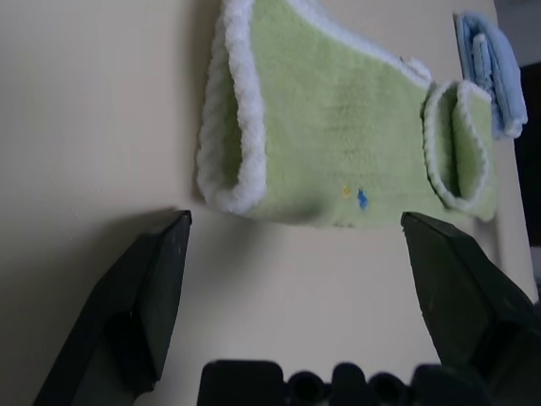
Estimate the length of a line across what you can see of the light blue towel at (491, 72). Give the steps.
Physical span ≈ 18.1 cm
Opposite edges: (469, 13), (516, 137)
Apparent span = sqrt((516 - 469)^2 + (137 - 13)^2) = 133 px
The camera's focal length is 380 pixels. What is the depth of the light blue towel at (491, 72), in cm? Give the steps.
Distance from the camera = focal length * physical span / apparent span = 380 * 18.1 / 133 = 51.7 cm
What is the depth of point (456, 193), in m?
0.315
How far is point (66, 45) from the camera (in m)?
0.116
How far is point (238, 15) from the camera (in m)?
0.136
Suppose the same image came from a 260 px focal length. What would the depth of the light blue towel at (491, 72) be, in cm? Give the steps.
Distance from the camera = focal length * physical span / apparent span = 260 * 18.1 / 133 = 35.4 cm
